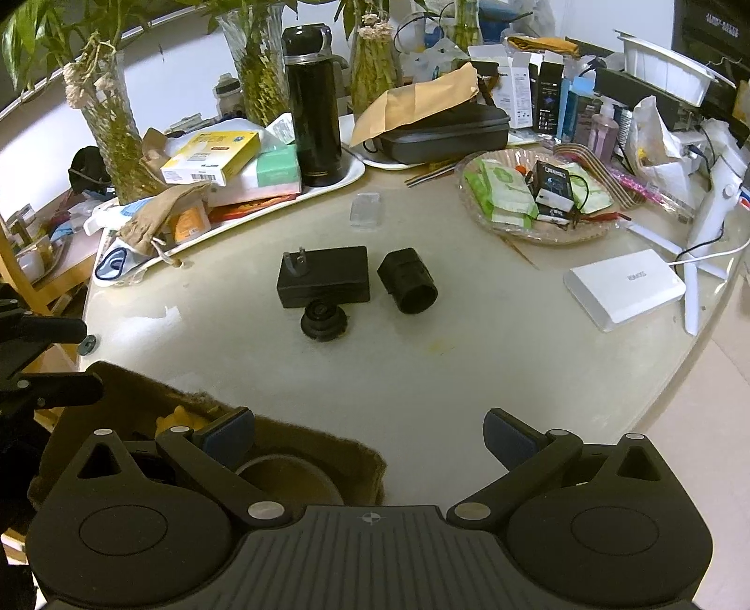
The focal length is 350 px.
The real-world width of the short tube near (407, 280) is close to 0.04 m.
The real-world length of the short tube near (407, 280) comes to approximately 0.06 m.
The direct distance between the brown box near (291, 437) and the short tube near (407, 280) works out to 0.17 m.
In the real scene, the plug adapter near (324, 276) and the white power bank near (624, 291) are separated by 0.30 m, point to point.
